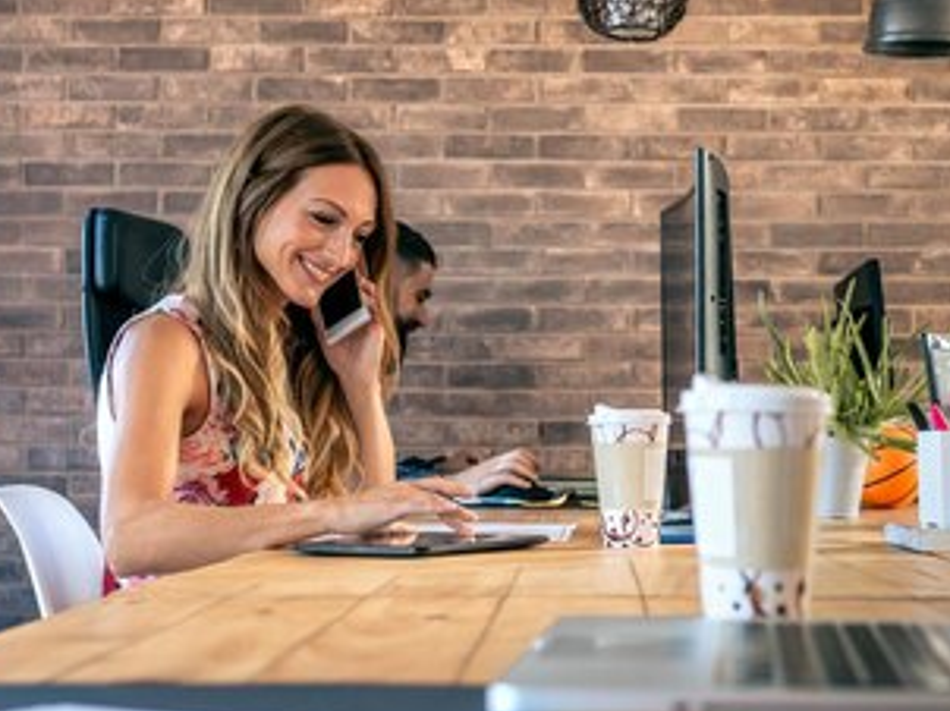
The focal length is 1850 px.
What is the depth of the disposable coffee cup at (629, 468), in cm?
192.2
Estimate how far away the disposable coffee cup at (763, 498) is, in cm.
105.2
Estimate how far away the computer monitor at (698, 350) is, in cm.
202.9
